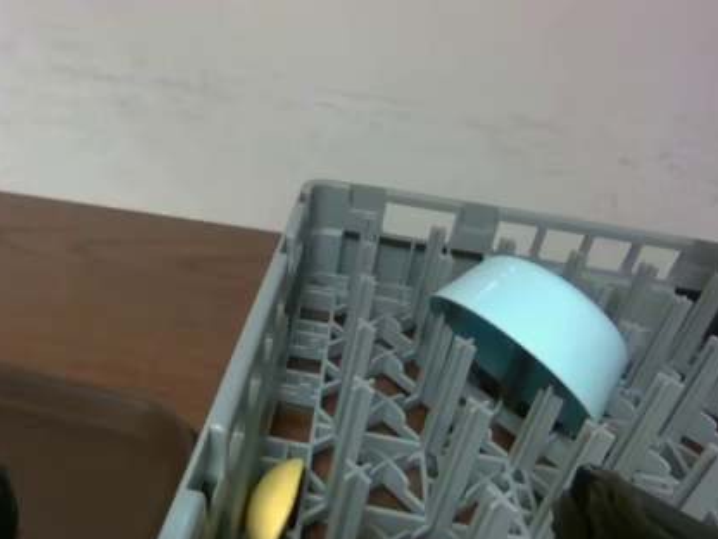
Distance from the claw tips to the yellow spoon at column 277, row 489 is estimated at 18.0 centimeters.
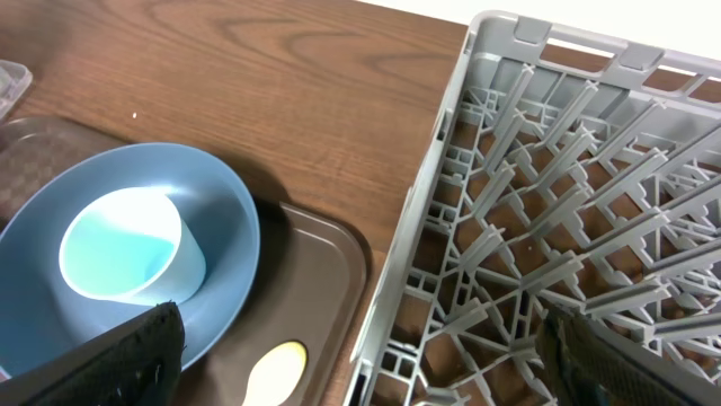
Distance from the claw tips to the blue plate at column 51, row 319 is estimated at 31.2 centimeters.
